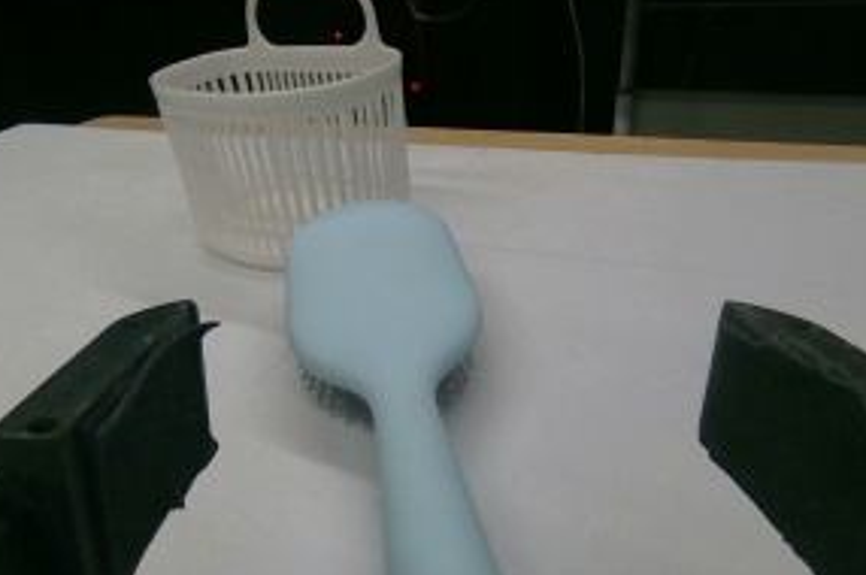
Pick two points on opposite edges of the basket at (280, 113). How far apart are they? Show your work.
Actual size ≈ 12.5 cm
Edges: (180, 164), (395, 52)
Size in pixels = √((395 − 180)² + (164 − 52)²) = 242 px
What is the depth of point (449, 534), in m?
0.15
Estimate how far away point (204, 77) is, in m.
0.38
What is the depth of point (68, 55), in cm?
116.2
